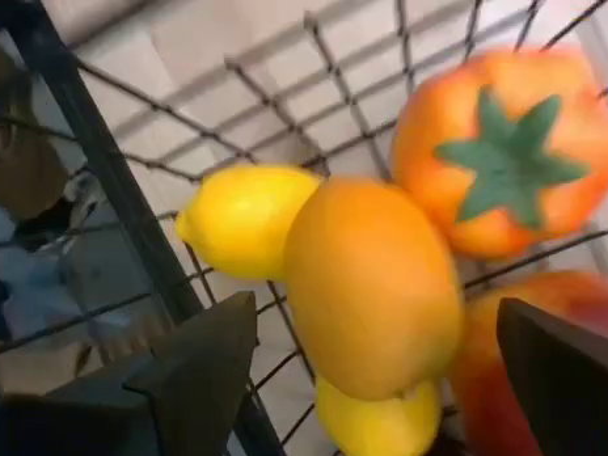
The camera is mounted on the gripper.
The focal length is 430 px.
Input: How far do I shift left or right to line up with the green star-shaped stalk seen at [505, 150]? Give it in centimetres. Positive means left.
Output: -4.0
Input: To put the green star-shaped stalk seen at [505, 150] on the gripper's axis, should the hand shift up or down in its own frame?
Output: up
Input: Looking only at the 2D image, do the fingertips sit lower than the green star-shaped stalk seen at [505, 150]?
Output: Yep
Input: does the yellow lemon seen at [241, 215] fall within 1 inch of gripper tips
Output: Nope
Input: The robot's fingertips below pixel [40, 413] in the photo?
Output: Nope
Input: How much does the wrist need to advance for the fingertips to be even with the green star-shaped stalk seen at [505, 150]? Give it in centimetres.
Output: 3.8
